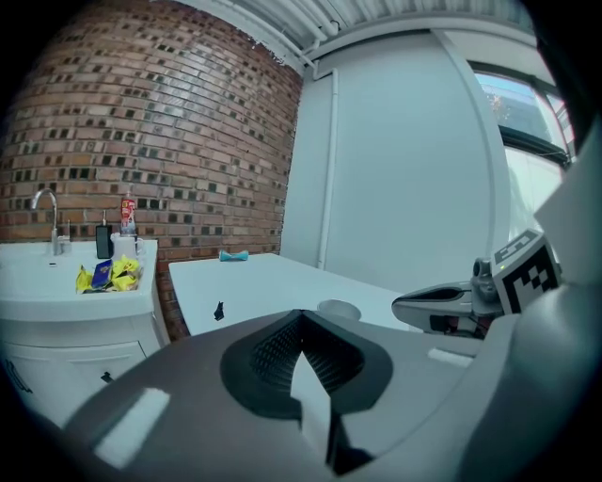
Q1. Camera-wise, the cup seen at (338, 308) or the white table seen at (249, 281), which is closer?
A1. the cup

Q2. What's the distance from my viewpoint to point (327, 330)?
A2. 7.6 cm

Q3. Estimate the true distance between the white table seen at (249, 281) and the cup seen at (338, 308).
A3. 33.7 cm

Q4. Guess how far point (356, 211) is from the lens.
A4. 77.3 cm

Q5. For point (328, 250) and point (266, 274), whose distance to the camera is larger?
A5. point (328, 250)

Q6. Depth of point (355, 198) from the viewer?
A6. 77.1 cm

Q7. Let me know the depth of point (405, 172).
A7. 59.0 cm

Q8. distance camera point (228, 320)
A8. 26.2 cm

